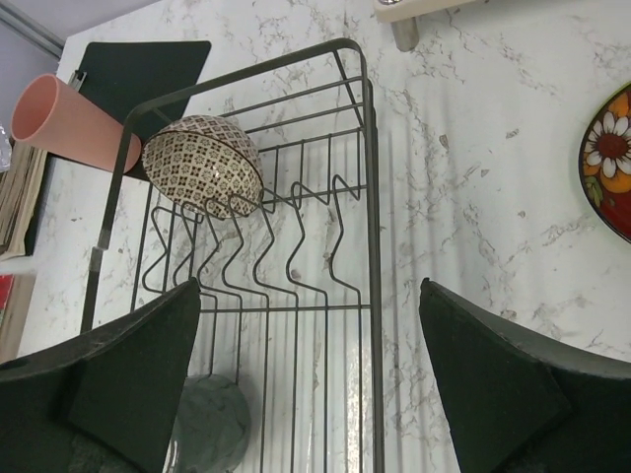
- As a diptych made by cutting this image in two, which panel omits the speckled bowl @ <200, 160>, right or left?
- right
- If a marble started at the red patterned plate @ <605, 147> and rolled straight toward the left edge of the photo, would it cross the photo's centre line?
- yes
